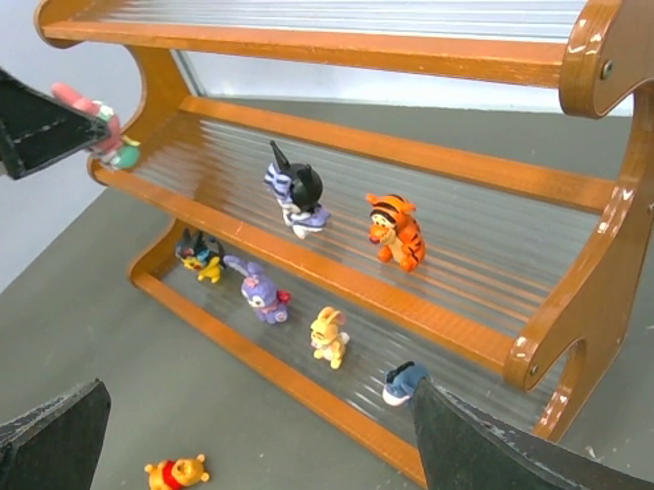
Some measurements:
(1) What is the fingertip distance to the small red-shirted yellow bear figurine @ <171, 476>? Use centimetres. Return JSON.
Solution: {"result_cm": 33.7}
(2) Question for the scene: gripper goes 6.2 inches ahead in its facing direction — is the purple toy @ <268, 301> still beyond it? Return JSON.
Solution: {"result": true}
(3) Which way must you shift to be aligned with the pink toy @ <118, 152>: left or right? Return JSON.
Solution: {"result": "left"}
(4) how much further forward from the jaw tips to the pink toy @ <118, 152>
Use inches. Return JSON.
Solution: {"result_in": 12.1}
